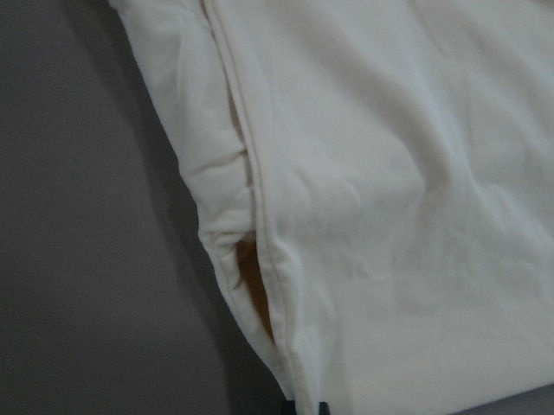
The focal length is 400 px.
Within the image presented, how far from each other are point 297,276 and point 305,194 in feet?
0.095

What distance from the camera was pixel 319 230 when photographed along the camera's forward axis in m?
0.145

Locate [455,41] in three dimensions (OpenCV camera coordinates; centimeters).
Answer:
(8.1, -7.7, 18.3)

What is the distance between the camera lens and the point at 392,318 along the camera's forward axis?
6.53 inches

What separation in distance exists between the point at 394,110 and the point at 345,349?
0.320 feet

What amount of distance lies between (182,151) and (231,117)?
0.020 meters

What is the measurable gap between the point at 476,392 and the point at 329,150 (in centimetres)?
12.1

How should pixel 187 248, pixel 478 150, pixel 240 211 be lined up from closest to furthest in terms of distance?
1. pixel 240 211
2. pixel 187 248
3. pixel 478 150

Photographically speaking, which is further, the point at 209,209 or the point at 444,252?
the point at 444,252

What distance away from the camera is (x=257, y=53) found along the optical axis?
147mm

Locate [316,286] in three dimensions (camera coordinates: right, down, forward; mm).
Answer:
(15, 29, 150)

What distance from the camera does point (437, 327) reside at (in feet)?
0.562

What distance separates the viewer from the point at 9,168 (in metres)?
0.141

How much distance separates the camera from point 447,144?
0.540 feet

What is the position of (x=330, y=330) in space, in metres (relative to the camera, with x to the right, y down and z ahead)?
(0.020, 0.047, 0.155)

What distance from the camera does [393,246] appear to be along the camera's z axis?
165 millimetres

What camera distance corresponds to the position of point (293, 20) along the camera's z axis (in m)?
0.158

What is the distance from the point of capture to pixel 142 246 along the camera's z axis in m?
0.150

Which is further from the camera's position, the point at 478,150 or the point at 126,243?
the point at 478,150

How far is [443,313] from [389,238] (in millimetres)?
43

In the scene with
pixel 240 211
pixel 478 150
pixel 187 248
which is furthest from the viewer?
pixel 478 150

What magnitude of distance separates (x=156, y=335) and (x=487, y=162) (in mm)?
155

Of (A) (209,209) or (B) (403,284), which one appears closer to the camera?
(A) (209,209)
